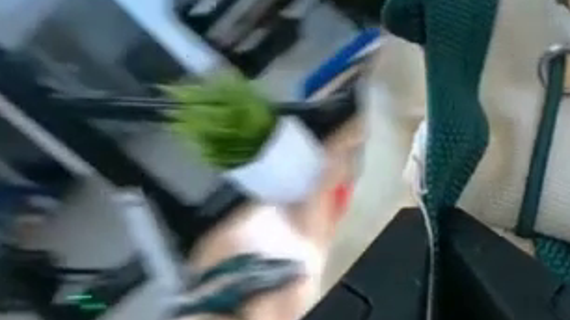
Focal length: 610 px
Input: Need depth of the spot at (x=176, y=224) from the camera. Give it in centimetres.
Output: Somewhere near 76.5 centimetres.
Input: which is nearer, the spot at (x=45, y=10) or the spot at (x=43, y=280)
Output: The spot at (x=43, y=280) is in front.
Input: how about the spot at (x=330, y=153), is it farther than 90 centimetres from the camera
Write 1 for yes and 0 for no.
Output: 0
